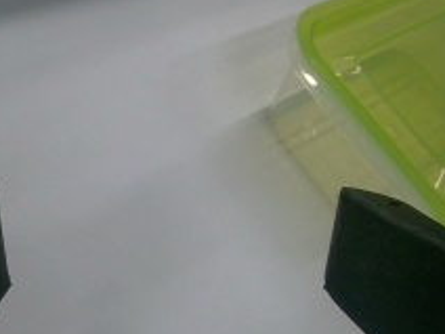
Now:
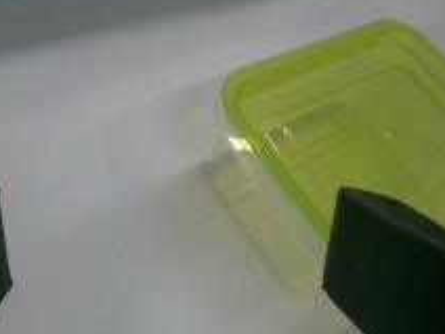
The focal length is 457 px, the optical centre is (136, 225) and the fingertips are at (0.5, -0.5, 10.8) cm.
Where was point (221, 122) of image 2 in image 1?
[297, 60]
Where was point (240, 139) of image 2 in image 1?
[316, 77]
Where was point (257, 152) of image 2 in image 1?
[334, 89]
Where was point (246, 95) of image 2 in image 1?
[320, 33]
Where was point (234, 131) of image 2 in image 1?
[310, 68]
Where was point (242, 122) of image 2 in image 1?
[318, 60]
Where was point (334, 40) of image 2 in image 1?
out of view
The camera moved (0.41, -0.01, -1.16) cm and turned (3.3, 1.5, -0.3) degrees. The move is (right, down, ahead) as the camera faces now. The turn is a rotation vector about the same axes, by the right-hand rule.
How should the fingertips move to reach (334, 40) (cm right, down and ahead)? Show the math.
Match in image 1: out of view, so can't triangulate
Depth by eye ≈ 21.8 cm
Right of the camera = (x - centre x) × depth / focal length = (334 - 136) × 21.8 / 457 = 9.4 cm
Down from the camera = (y - centre y) × depth / focal length = (40 - 225) × 21.8 / 457 = -8.8 cm
From the fingertips = (right, down, depth) - fingertips = (9.4, -8.8, 21.8) - (0.5, -0.5, 10.8) = (8.9, -8.3, 11.0) cm
Would closing now pinch that exact spot? no
